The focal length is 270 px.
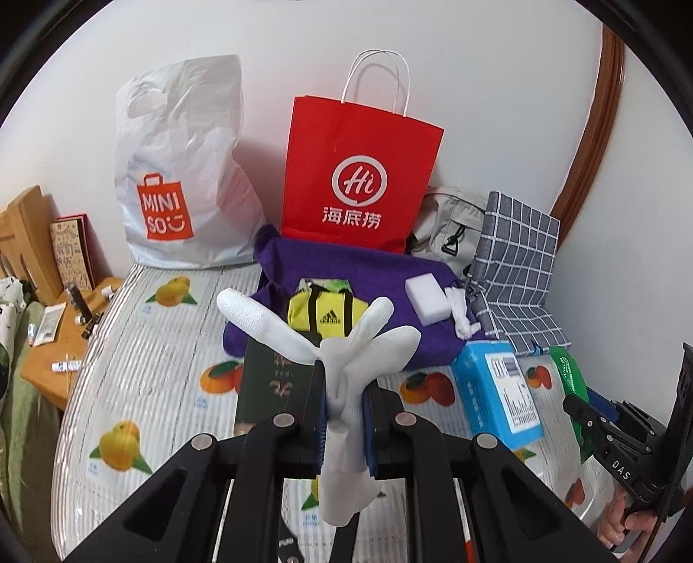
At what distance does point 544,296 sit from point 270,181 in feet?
2.178

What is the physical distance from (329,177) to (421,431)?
37.9 cm

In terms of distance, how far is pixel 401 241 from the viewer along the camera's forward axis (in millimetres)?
465

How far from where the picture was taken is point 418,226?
18.97 inches

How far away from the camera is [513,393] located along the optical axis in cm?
27.6

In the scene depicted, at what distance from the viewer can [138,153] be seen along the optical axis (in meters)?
0.220

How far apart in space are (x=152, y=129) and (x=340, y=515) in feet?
1.303

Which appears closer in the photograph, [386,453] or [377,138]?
[386,453]

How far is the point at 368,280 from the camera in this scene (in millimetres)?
453

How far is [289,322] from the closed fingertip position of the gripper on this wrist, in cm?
20.3

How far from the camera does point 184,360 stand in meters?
0.286

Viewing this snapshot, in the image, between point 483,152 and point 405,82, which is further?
point 483,152

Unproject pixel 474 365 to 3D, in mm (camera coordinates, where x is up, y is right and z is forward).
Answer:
(-83, 169, 304)

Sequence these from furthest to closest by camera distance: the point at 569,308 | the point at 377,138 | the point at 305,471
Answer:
1. the point at 569,308
2. the point at 377,138
3. the point at 305,471

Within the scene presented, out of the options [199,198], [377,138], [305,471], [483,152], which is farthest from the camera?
[483,152]

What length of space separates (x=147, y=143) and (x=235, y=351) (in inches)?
11.21

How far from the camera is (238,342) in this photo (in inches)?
11.58

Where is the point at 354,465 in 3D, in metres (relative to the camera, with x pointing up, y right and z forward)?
(-0.070, 0.005, 0.099)

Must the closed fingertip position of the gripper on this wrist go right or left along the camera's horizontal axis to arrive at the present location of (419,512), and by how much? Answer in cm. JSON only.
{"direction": "right", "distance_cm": 1.6}

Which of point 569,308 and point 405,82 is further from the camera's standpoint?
point 569,308

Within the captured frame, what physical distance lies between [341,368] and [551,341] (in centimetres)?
52.4

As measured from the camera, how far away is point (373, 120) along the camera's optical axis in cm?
31.2

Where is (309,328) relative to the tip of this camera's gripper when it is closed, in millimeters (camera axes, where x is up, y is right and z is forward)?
(0, -41, 205)

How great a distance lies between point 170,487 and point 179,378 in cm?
27.4

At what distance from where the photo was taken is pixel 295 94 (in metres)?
0.360

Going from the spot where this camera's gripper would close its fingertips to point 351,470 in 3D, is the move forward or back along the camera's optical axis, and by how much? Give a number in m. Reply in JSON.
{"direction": "back", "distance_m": 0.033}

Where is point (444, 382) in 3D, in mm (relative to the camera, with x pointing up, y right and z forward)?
(-115, 144, 342)
